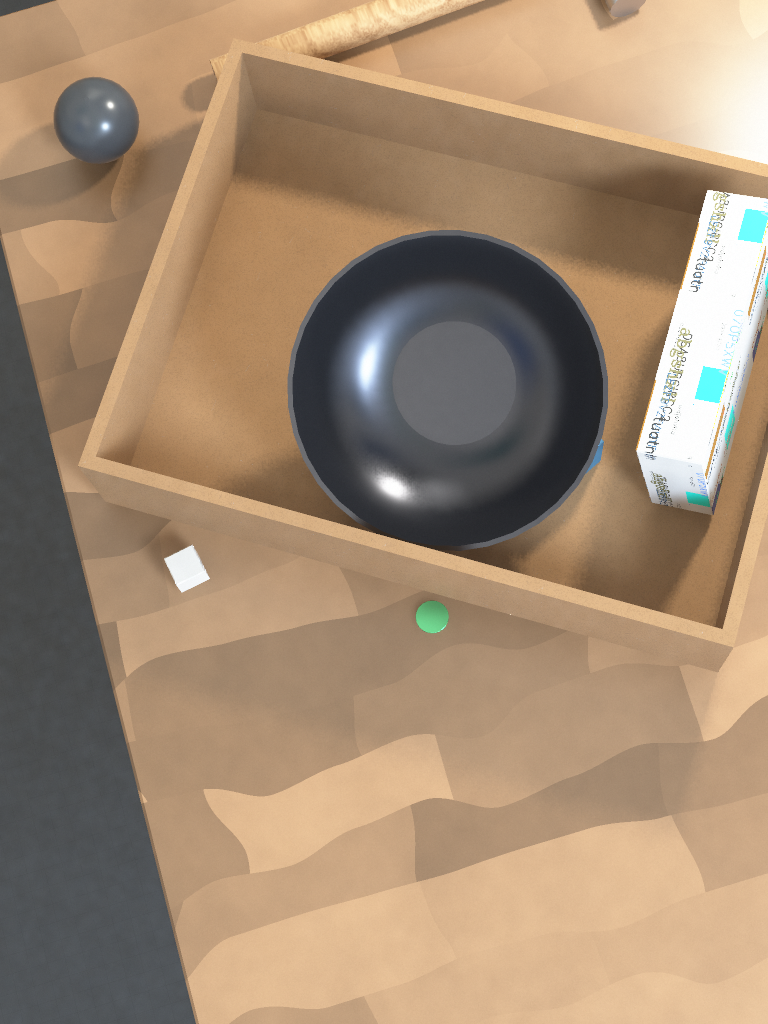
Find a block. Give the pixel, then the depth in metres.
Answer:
(186,568), 1.069 metres

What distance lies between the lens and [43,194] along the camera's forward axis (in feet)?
3.838

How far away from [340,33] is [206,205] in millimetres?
157

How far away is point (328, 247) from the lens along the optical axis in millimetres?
1142

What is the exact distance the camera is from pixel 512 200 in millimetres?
1143

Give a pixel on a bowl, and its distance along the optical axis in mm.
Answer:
(447, 390), 1056 mm

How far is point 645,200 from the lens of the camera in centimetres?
113.3

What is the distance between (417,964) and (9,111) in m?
0.635

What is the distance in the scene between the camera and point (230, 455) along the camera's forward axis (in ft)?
3.627

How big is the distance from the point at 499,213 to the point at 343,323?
168 mm

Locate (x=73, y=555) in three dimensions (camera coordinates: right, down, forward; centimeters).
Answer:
(-34.1, 4.8, 189.3)

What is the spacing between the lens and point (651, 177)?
1101 mm

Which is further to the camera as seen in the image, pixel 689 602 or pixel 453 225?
pixel 453 225

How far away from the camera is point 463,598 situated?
3.490 ft

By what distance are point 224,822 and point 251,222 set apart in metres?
0.396

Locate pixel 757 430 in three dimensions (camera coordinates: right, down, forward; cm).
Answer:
(23.6, -5.1, 108.7)

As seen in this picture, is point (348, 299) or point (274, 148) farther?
point (274, 148)

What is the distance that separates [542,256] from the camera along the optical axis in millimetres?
1130

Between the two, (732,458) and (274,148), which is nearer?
(732,458)
